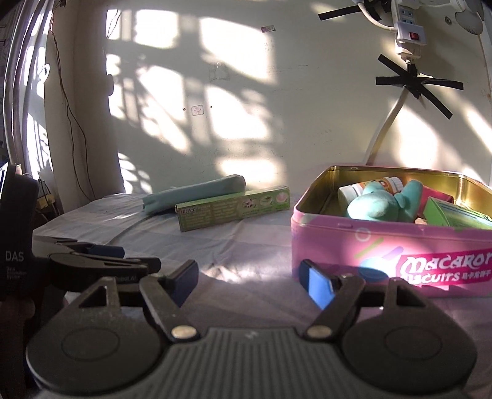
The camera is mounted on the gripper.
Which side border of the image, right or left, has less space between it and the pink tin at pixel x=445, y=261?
right
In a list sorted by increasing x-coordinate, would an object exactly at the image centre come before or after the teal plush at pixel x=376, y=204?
before
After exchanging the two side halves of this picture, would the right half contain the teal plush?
no
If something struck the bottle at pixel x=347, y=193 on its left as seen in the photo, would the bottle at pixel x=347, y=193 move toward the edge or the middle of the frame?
the edge
